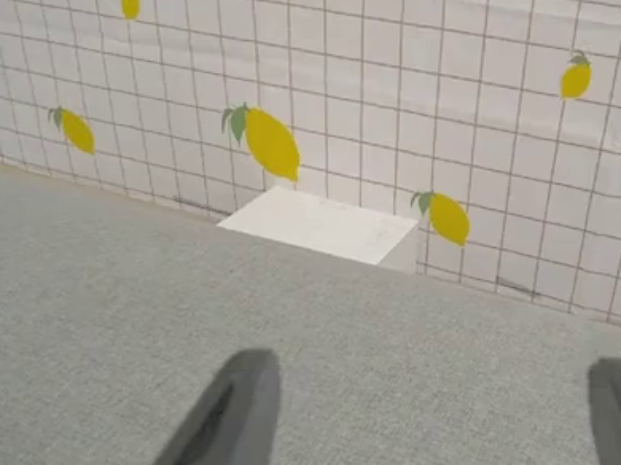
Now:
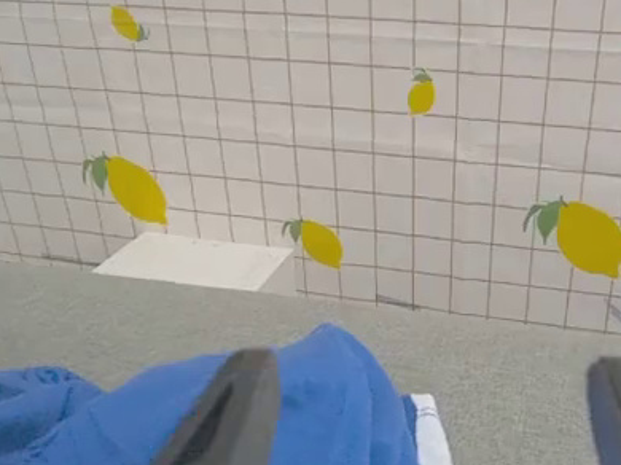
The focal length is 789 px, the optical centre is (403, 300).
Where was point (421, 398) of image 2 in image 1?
hidden
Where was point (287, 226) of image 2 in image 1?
[416, 197]
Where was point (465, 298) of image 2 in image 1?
[590, 292]
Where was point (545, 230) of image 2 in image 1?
out of view
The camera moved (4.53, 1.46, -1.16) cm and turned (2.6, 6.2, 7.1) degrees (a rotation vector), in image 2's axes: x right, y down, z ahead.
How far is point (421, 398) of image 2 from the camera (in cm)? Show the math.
Same point in image 1: hidden, so can't triangulate
Depth by eye ≈ 36.6 cm
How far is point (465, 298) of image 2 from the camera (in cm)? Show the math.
Same point in image 1: (590, 292)
Lens distortion: small
Without the rotation = (590, 292) rotated by (-2.6, -6.2, -7.1) degrees = (502, 310)
Disparity in x = 502 - 465 = 37 px
Pixels from centre = 502 - 403 = 99 px
Depth = (focal length · move right - pixels from centre · move ahead) / disparity = (789 · 4.53 - 99 · (-1.16)) / 37 = (3574.17 - (-114.84)) / 37 = 3689.01 / 37 = 99.7 cm
